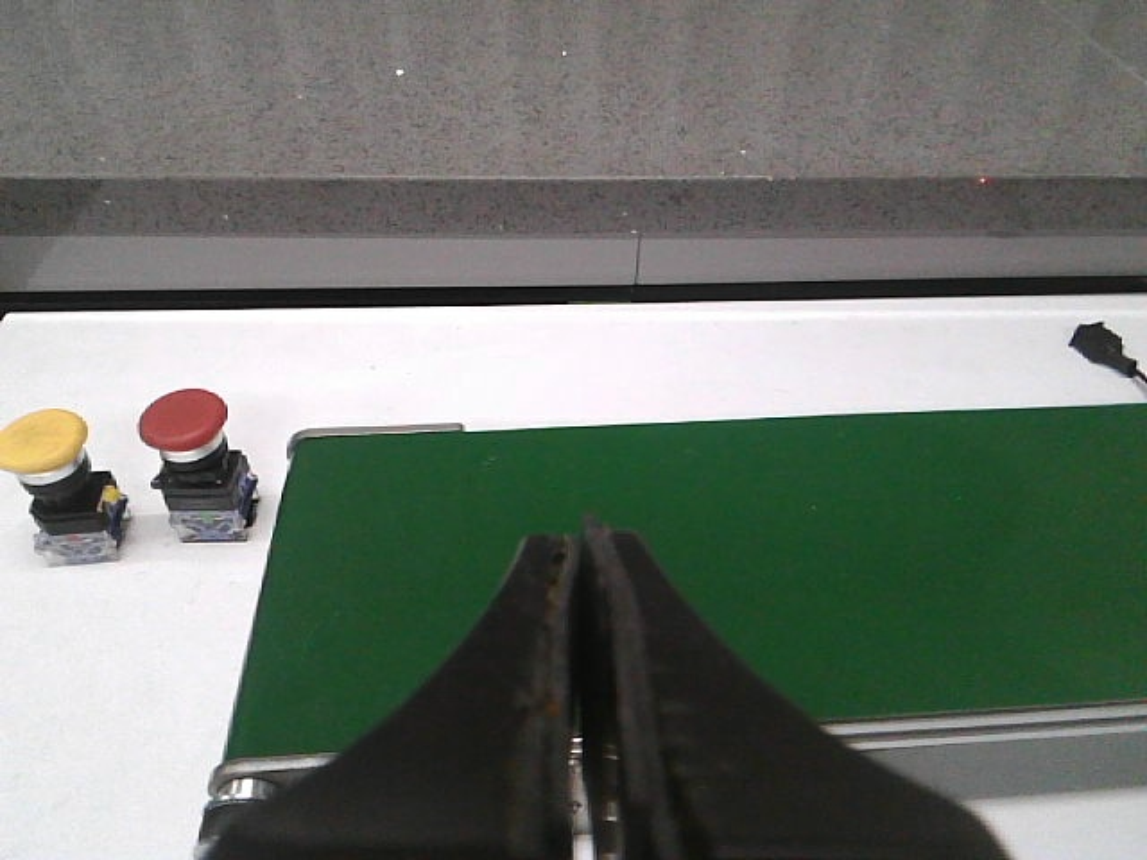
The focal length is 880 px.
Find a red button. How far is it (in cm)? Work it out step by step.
Pixel: (185, 420)
Edges: (140, 421), (224, 421)
Size in the image = 224 - 140 = 84 px
Real size ≈ 3.7 cm
Depth = focal length * real size / size in the image = 880 * 3.7 / 84 = 38.8 cm
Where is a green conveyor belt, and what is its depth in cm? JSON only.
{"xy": [925, 563], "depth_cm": 35.7}
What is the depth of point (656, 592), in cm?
9.8
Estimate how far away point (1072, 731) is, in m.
0.319
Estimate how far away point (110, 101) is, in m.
0.591
